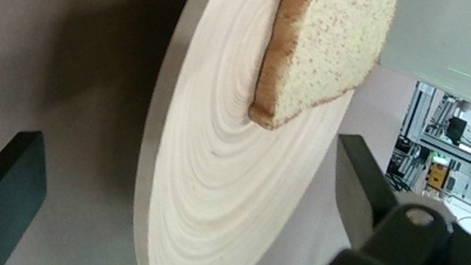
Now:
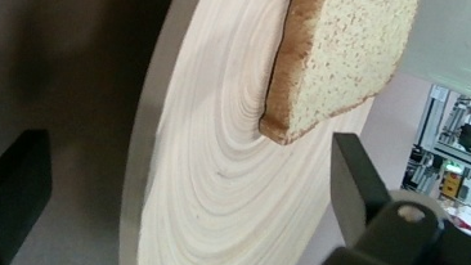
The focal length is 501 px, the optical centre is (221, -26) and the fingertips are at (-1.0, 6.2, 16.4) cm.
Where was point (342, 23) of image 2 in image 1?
[325, 25]
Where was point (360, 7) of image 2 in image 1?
[342, 10]
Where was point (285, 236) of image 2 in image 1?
[269, 210]
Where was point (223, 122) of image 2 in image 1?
[217, 109]
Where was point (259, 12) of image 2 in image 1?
[251, 15]
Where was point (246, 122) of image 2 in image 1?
[237, 109]
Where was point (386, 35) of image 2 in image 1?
[365, 35]
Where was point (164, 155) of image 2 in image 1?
[168, 136]
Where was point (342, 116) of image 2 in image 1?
[324, 106]
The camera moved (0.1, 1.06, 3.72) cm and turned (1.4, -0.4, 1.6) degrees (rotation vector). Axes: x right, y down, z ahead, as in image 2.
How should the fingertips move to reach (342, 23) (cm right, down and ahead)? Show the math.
Same point in image 1: (325, 25)
Lens distortion: small, but the point shifts too little to triangulate reliably
Depth ≈ 27.9 cm
Right of the camera = (x − centre x) × depth / focal length = (342 − 221) × 27.9 / 501 = 6.7 cm
Down from the camera = (y − centre y) × depth / focal length = (23 − (-26)) × 27.9 / 501 = 2.7 cm
From the fingertips = (right, down, depth) − fingertips = (6.7, 2.7, 27.9) − (-1.0, 6.2, 16.4) = (7.7, -3.5, 11.5) cm
Between the fingers? no
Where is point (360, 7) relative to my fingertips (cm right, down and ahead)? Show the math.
Same point in image 1: (342, 10)
Lens distortion: small, but the point shifts too little to triangulate reliably
Depth ≈ 29.0 cm
Right of the camera = (x − centre x) × depth / focal length = (360 − 221) × 29.0 / 501 = 8.0 cm
Down from the camera = (y − centre y) × depth / focal length = (7 − (-26)) × 29.0 / 501 = 1.9 cm
From the fingertips = (right, down, depth) − fingertips = (8.0, 1.9, 29.0) − (-1.0, 6.2, 16.4) = (9.0, -4.3, 12.6) cm
Between the fingers? no
